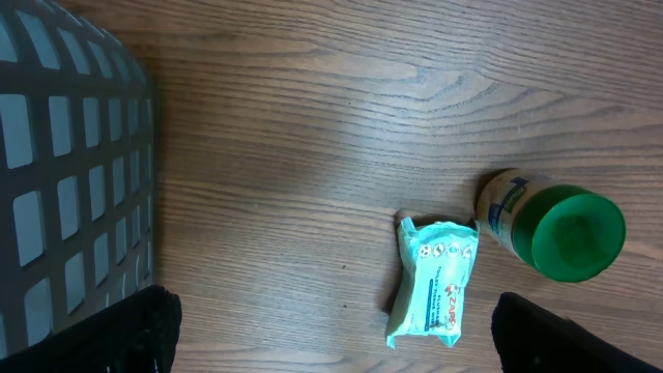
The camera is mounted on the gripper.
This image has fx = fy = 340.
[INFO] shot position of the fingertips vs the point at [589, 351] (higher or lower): Higher
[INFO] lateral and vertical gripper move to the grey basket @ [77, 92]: Left by 11.0 centimetres and up by 4.6 centimetres
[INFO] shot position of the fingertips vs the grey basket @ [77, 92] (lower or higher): Lower
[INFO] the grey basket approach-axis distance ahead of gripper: 7.7 centimetres
